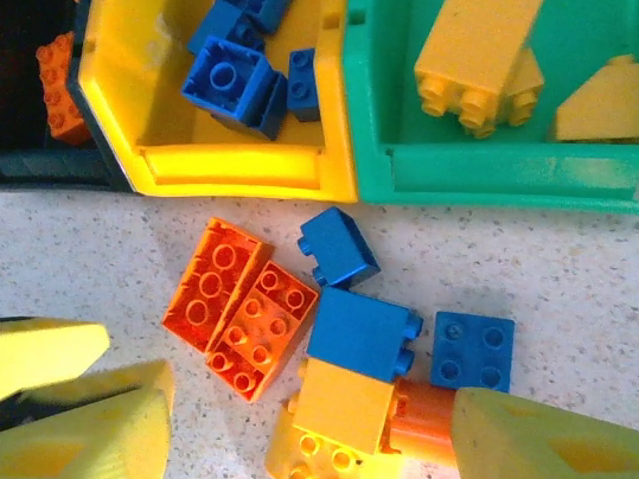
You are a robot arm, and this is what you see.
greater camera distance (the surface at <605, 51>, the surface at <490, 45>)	The surface at <605, 51>.
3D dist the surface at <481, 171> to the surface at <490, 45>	4.6cm.
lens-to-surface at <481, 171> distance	18.3cm.
